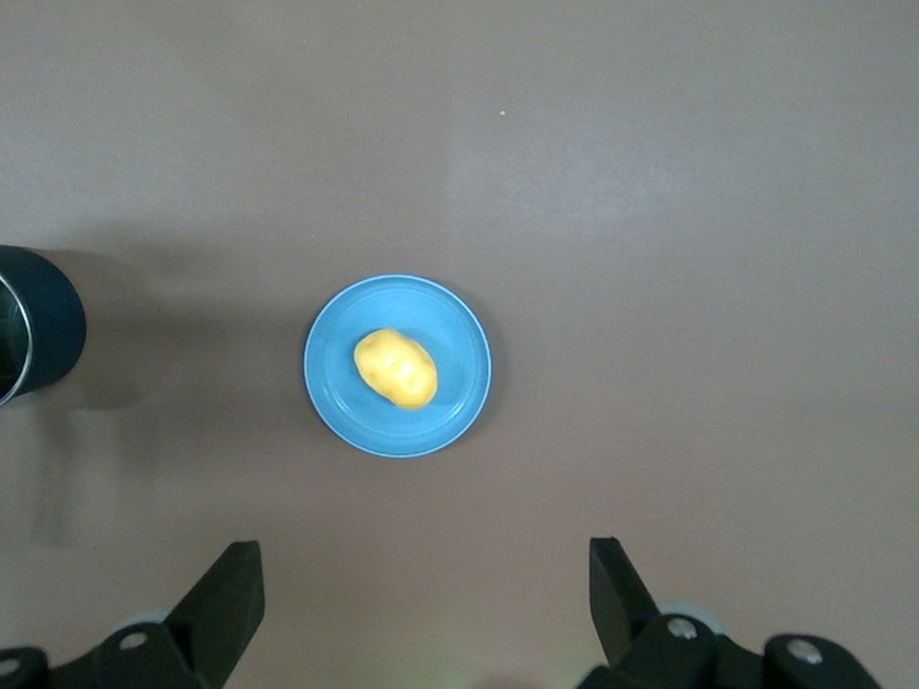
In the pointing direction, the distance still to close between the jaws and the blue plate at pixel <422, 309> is 42.7 cm.
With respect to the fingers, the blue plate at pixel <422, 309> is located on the left.
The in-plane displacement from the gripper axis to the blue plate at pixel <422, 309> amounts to 2.7 cm left and 5.0 cm up.
